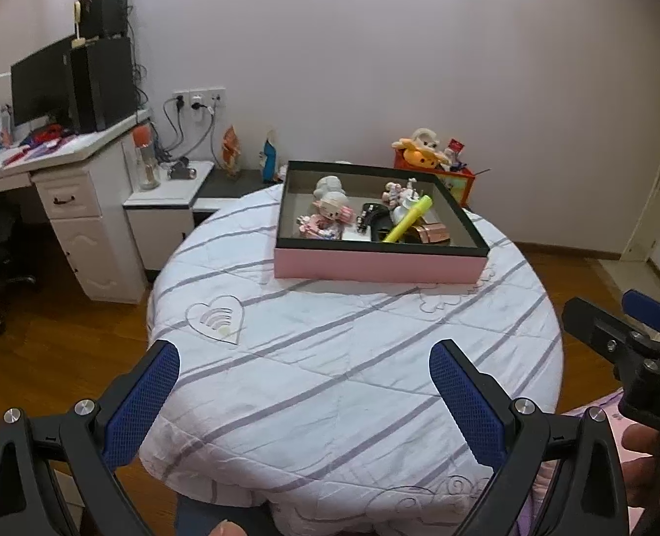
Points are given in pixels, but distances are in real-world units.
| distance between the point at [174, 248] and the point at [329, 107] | 89.8 cm |
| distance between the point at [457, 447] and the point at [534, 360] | 16.1 cm |
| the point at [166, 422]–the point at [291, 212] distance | 35.8 cm |
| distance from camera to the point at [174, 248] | 113.6 cm |
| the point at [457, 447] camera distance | 22.3 cm |
